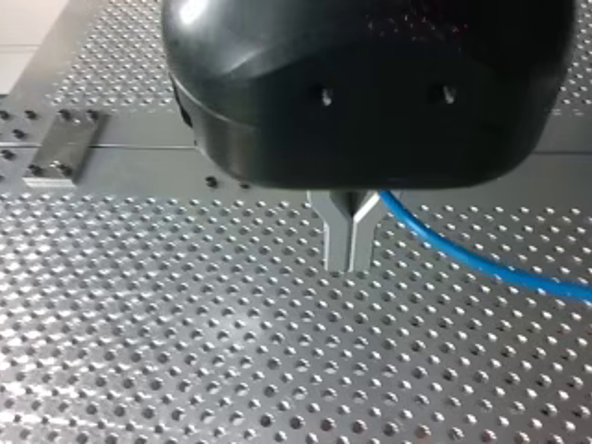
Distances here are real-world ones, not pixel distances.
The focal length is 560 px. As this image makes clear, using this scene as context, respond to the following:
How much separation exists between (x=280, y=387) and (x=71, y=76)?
44.7cm

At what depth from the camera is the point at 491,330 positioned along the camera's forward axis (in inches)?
15.51

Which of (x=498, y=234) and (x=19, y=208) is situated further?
(x=19, y=208)

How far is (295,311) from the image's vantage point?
1.370 feet

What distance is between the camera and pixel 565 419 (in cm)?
35.0

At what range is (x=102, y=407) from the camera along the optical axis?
381 mm

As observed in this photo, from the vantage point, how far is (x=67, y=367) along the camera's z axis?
40.8cm

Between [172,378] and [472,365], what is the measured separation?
0.207 m

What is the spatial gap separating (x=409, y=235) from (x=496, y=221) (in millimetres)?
72

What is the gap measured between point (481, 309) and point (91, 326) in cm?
29.0

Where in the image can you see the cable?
[505, 278]

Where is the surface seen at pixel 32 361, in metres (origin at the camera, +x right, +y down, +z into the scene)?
(-0.191, 0.102, 0.410)

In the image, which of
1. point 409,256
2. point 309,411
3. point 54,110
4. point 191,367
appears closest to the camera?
point 309,411

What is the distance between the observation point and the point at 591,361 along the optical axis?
373 millimetres

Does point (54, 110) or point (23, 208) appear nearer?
point (23, 208)

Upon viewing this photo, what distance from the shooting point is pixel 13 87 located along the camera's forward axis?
2.077 ft

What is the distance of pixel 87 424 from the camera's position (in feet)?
1.231

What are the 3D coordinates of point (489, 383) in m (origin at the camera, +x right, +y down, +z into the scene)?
(0.128, 0.107, 0.369)
